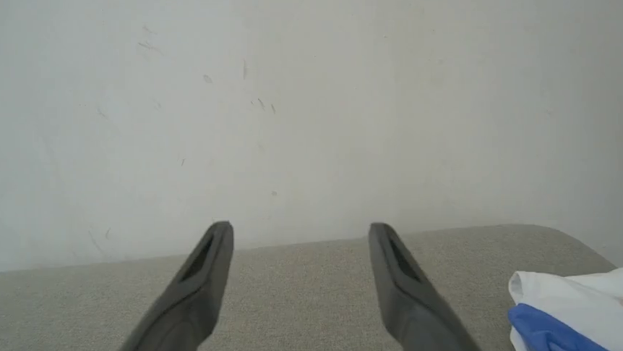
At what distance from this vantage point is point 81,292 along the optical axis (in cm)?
47.0

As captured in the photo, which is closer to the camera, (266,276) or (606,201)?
(266,276)

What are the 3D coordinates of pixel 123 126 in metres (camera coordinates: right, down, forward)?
(-0.321, -0.084, 0.600)

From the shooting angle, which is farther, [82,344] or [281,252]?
[281,252]

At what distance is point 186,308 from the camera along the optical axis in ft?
0.241

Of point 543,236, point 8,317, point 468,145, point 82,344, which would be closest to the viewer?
point 82,344

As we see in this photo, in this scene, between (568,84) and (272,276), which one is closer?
(272,276)

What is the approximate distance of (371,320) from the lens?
1.165 ft

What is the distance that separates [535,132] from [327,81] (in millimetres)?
345

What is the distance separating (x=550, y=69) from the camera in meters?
0.543

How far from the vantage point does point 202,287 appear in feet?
0.258

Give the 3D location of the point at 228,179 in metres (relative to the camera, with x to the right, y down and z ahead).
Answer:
(-0.148, 0.006, 0.629)

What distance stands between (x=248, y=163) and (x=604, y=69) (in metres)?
0.576

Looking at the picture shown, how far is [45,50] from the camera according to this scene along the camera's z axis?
0.558 meters

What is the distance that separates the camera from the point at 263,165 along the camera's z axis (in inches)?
24.29

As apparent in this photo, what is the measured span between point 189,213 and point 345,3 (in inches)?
17.54

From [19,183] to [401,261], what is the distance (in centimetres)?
80.5

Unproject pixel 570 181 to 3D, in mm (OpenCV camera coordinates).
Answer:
(439, 10, 606)

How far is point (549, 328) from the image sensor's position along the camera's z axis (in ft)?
0.941

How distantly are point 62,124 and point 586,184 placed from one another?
908 mm

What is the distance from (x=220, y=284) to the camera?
87mm

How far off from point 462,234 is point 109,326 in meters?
0.474

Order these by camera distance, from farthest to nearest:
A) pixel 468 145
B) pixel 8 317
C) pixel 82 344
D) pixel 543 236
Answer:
1. pixel 468 145
2. pixel 543 236
3. pixel 8 317
4. pixel 82 344
